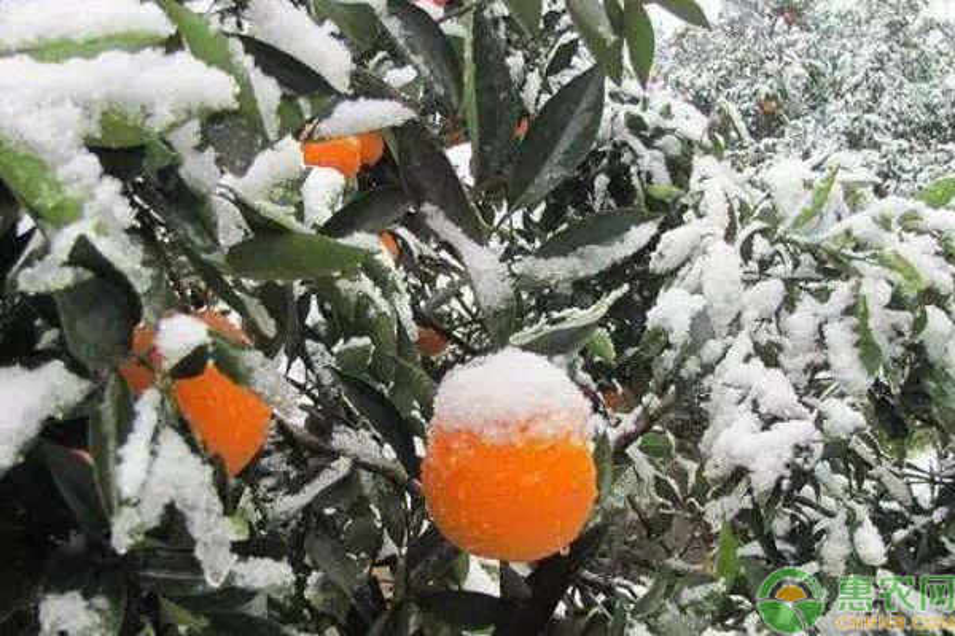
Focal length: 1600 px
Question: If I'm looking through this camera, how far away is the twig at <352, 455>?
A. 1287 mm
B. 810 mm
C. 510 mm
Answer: B

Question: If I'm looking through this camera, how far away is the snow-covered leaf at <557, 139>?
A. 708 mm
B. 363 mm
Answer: A

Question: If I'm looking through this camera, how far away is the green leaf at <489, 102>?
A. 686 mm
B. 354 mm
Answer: A

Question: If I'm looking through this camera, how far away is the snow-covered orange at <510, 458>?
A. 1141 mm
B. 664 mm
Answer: B

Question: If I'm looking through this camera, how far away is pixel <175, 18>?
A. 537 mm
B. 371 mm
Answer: A

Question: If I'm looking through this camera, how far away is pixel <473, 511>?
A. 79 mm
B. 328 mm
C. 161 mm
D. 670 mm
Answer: D

